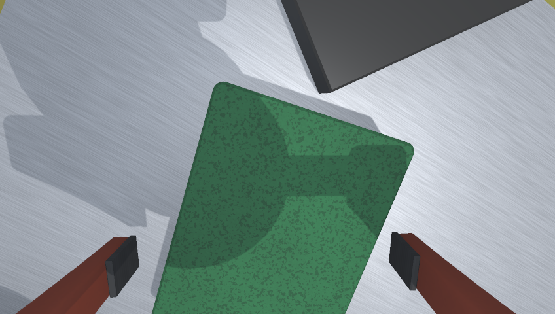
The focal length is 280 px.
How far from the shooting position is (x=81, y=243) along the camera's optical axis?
13.0 cm

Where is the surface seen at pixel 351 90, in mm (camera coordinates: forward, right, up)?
(120, 31, 28)

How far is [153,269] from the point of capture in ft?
0.441

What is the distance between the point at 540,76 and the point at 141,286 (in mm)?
204

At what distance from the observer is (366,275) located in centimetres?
13.9

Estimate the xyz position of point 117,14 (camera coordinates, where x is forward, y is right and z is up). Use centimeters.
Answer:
(11.1, -6.3, 5.6)

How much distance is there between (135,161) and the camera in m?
0.123

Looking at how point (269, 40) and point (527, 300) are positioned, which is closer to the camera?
point (269, 40)

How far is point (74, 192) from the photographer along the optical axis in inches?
4.93

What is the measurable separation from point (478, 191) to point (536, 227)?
0.122 feet

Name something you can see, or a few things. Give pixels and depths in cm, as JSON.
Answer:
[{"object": "sponge", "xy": [278, 209], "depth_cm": 10.1}]

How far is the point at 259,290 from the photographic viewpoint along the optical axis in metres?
0.108

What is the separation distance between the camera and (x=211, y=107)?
9.3cm

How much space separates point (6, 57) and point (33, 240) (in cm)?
7.9

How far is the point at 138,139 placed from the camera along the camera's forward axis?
0.121 meters

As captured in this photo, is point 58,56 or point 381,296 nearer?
point 58,56

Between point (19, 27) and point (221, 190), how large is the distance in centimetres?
10.3
